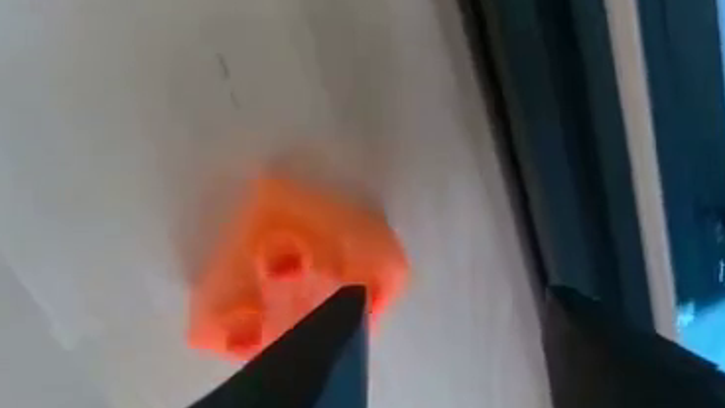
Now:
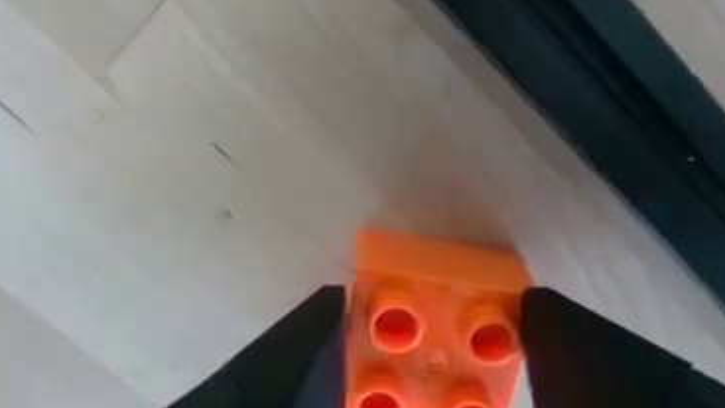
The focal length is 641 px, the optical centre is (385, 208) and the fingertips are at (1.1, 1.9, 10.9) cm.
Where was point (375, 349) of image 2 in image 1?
[257, 277]
